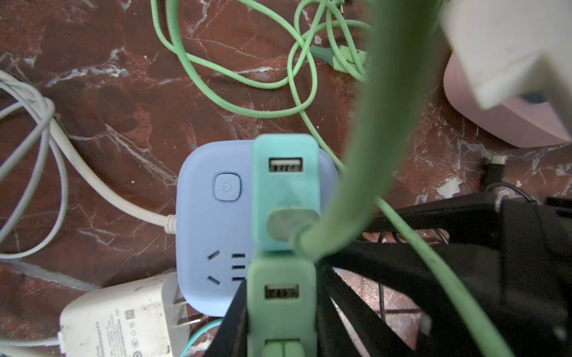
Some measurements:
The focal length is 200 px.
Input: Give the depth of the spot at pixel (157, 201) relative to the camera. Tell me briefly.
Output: 15 centimeters.
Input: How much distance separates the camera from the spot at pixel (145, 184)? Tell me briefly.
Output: 14 centimeters, roughly.
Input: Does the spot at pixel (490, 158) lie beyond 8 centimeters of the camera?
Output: Yes.
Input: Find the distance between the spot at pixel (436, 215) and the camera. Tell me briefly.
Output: The spot at pixel (436, 215) sits about 10 centimeters away.
